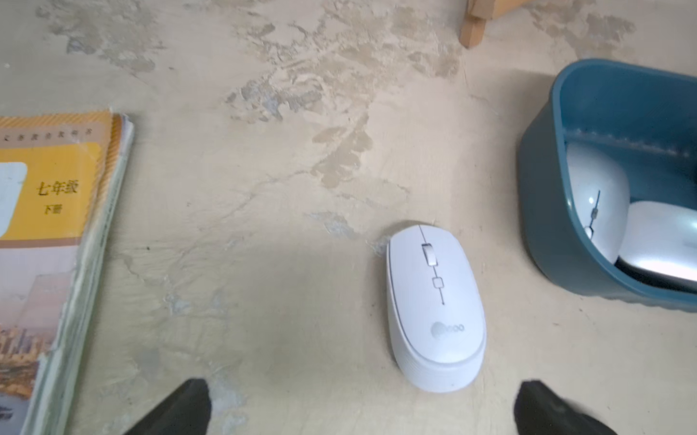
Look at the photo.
Depth to the surface at <186, 117>, please. Use centimetres. About 25.3 cm.
Measure how far the surface at <663, 57> and the white mouse near <433, 307> are from each other. Use centimetres. They're about 37.5 cm apart.
Estimate the camera's range to the white mouse near <433, 307>. Use centimetres. Its depth is about 18.8 cm.
Which one is more distant from the lens: the surface at <173, 169> or the surface at <663, 57>? That's the surface at <663, 57>.
how far away is the surface at <502, 130> from the camera in this shot
Use centimetres. 27.2 cm, roughly.
In terms of distance from the camera, does the surface at <92, 58> exceed the surface at <634, 262>? (Y/N) Y
what depth is the surface at <685, 340> at
Use centimetres. It's roughly 22.2 cm from the lens.
